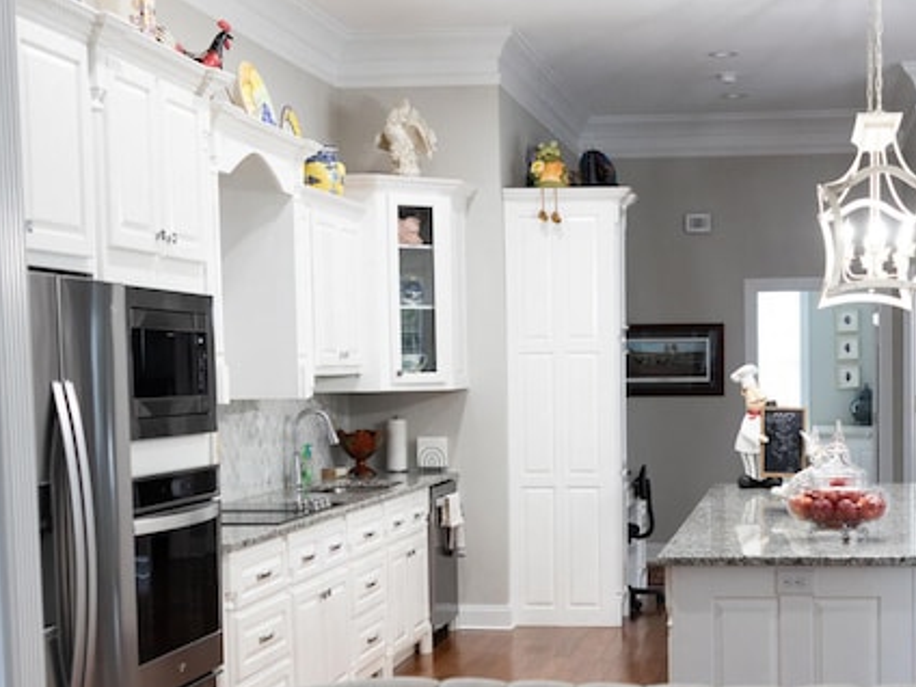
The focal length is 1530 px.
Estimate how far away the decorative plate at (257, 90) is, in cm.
562.9
